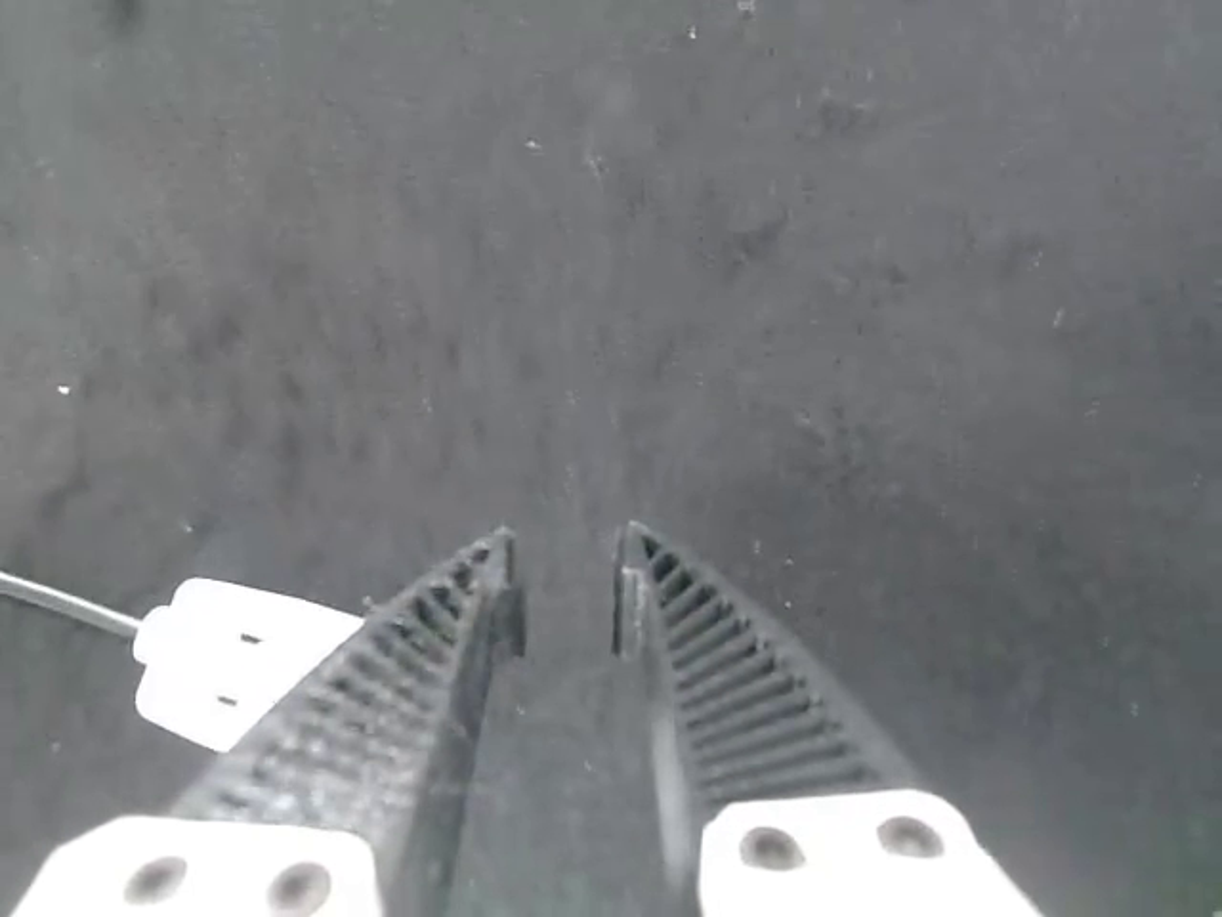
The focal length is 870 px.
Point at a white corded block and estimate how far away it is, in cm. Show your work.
Pixel: (222, 650)
Edge pixels: (148, 719), (282, 594)
Span in pixels = sqrt((282 - 148)**2 + (719 - 594)**2) = 183 px
Real span ~ 3.3 cm
Distance from the camera = focal length * real span / span in pixels = 870 * 3.3 / 183 = 15.7 cm
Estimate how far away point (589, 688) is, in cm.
17.2
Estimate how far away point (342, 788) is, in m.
0.083
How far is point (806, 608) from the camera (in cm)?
17.1
